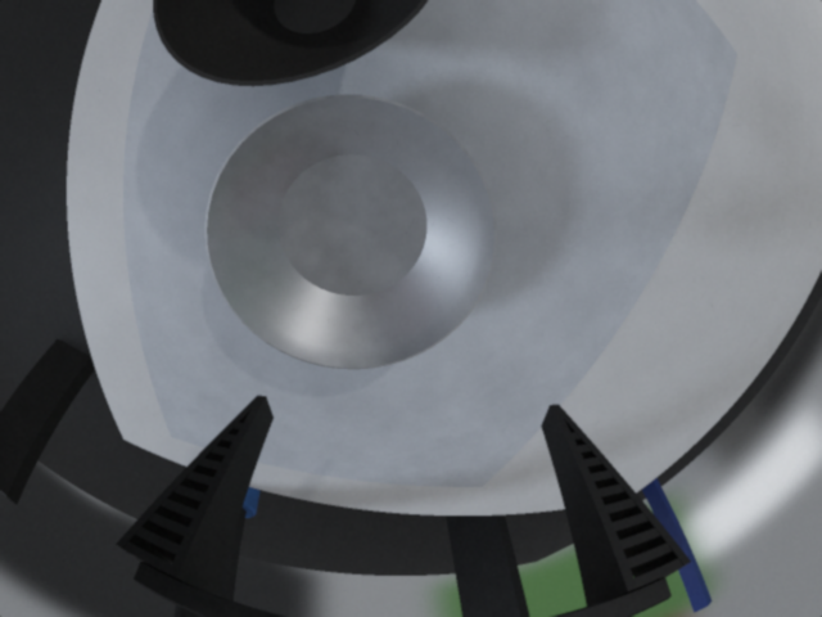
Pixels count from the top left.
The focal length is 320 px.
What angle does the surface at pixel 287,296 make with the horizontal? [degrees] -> 47 degrees
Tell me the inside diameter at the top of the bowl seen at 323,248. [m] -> 0.130 m
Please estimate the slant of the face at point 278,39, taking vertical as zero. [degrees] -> 40 degrees
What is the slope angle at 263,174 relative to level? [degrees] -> 49 degrees
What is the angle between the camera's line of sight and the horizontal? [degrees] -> 57 degrees
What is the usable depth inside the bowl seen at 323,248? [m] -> 0.033 m
